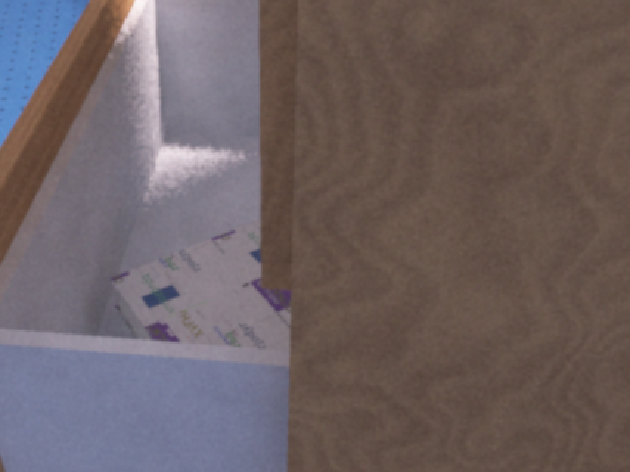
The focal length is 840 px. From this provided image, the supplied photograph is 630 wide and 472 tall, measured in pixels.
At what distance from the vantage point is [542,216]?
0.837 ft

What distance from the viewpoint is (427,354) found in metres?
0.30

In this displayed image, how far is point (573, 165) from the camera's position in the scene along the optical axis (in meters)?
0.24

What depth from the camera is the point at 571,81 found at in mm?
226

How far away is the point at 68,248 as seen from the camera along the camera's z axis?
43.6 cm

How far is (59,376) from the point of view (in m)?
0.34

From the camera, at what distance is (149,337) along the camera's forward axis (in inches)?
18.92

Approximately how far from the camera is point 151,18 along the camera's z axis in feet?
1.95

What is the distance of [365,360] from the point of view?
0.30 m
